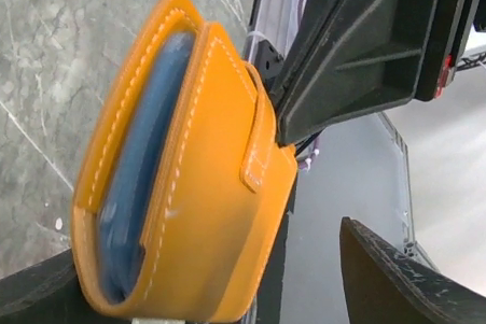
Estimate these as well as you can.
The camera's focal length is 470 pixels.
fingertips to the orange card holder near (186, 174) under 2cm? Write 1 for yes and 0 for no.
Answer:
0
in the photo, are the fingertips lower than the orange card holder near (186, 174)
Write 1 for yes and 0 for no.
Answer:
1
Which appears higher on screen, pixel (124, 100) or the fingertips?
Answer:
pixel (124, 100)
